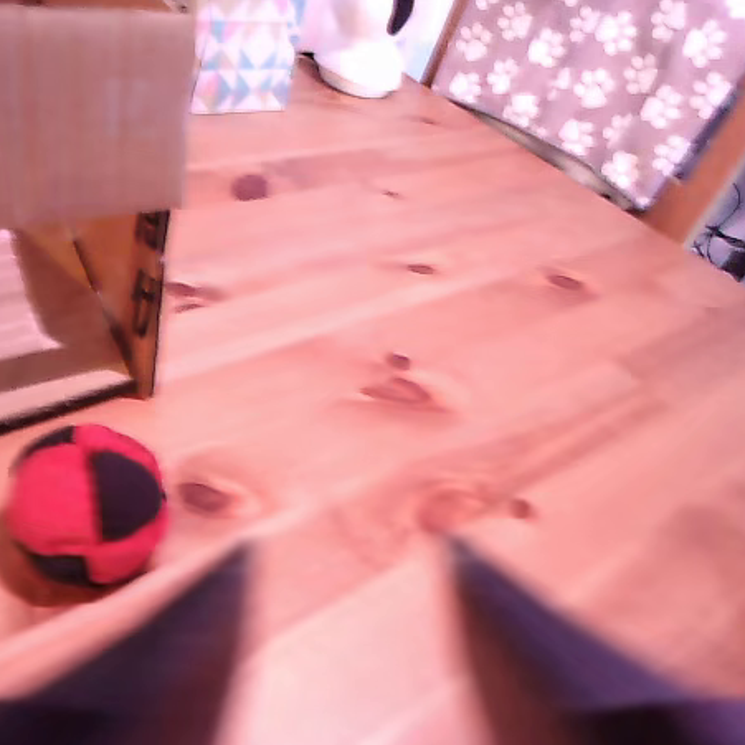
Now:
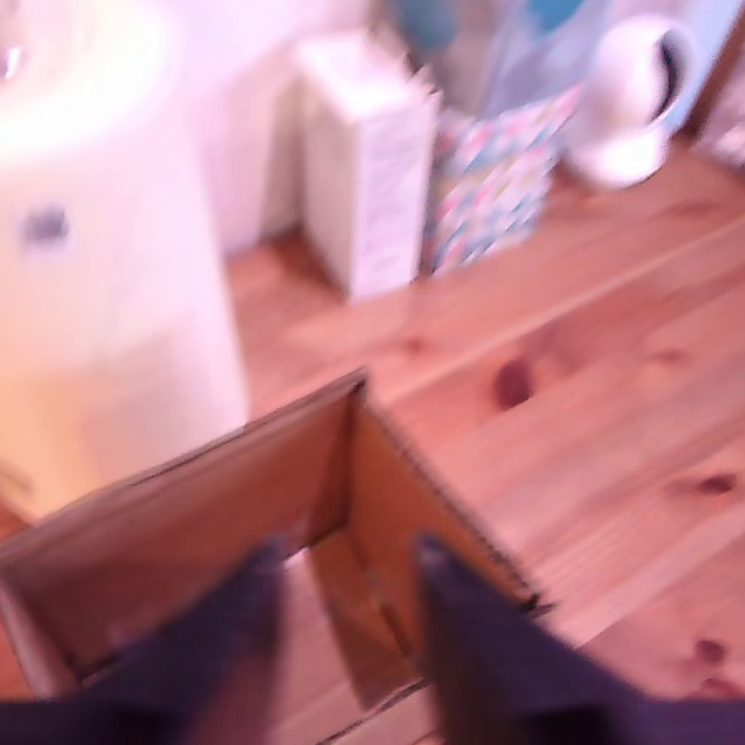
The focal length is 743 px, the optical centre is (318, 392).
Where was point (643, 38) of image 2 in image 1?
out of view
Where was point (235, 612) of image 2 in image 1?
on the gripper
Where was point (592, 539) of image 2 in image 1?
[304, 284]
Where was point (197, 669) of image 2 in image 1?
on the gripper
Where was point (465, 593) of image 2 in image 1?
on the gripper
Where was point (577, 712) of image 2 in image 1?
on the gripper
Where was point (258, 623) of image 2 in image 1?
on the gripper
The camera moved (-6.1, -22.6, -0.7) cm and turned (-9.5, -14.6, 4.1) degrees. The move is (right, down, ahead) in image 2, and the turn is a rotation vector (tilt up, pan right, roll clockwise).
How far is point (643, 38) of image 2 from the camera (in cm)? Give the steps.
In image 1: out of view, so can't triangulate
Estimated depth ≈ 55.6 cm
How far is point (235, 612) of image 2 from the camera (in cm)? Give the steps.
In image 1: it moves with the camera, so can't triangulate
Estimated depth ≈ 9.9 cm
